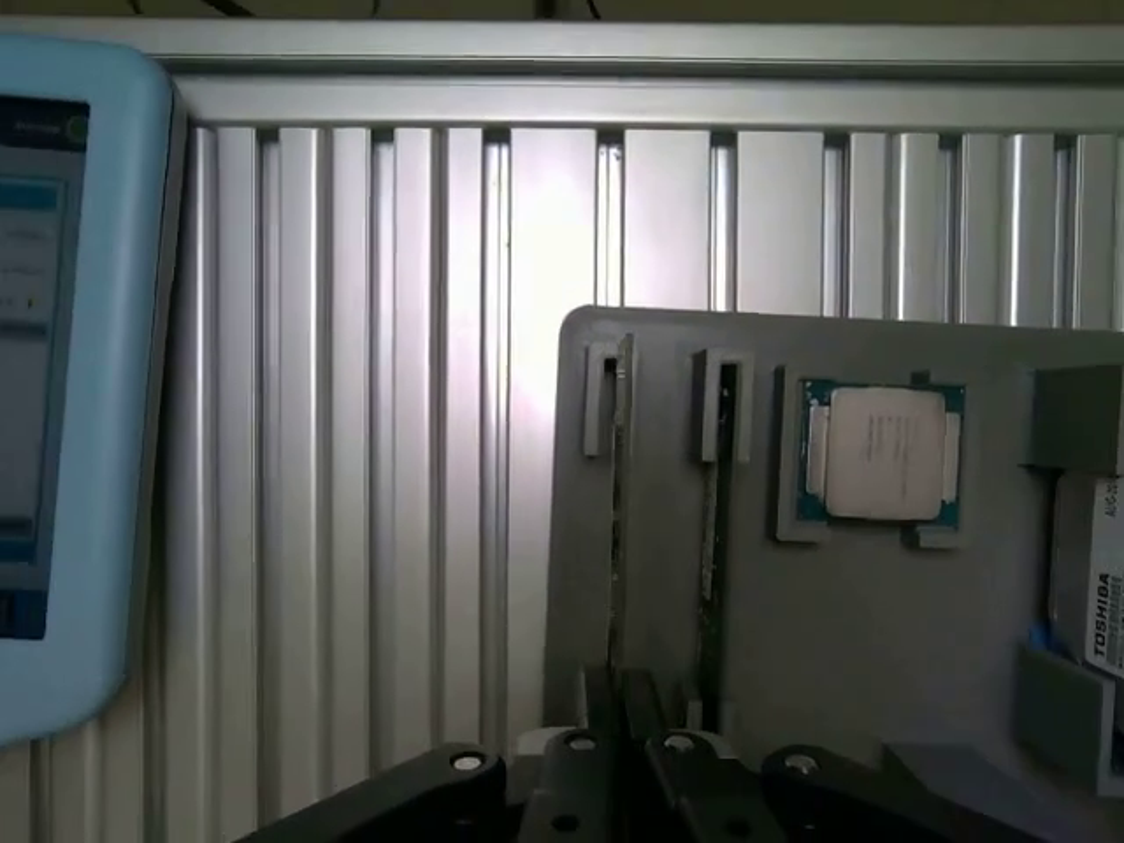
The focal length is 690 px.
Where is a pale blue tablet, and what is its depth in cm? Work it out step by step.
Position in the image: (92, 123)
Opposite edges: (92, 44), (92, 713)
Apparent span = 713 - 44 = 669 px
Physical span: about 20.3 cm
Depth = focal length * physical span / apparent span = 690 * 20.3 / 669 = 20.9 cm
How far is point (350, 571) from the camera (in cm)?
24.3
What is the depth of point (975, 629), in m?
0.237
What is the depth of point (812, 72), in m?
0.242
